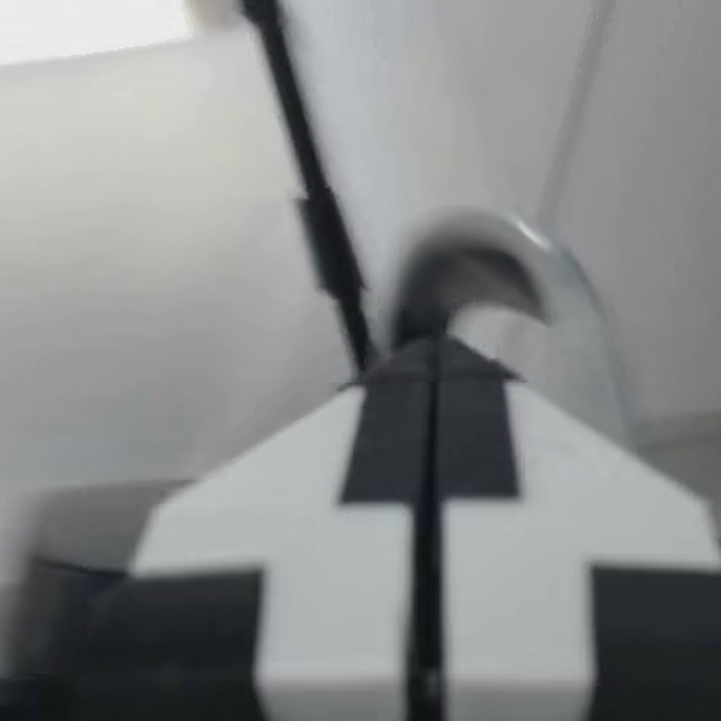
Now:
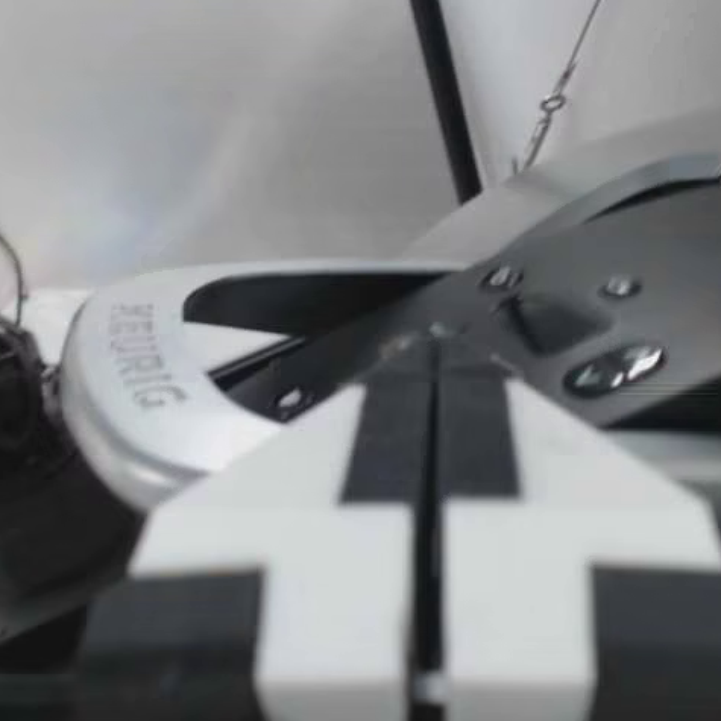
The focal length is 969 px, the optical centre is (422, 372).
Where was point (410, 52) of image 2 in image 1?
hidden
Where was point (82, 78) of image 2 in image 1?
[36, 433]
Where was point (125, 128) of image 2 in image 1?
[72, 480]
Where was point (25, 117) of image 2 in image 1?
out of view
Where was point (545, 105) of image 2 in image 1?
hidden
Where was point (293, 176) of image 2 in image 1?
hidden
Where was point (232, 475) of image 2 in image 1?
on the gripper
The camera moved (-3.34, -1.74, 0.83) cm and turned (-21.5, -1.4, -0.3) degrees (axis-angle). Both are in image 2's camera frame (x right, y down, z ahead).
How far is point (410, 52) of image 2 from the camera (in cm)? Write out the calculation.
Same point in image 1: hidden, so can't triangulate
Depth by eye ≈ 75.0 cm
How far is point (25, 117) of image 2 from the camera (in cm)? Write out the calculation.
Same point in image 1: out of view, so can't triangulate
Depth by eye ≈ 87.3 cm
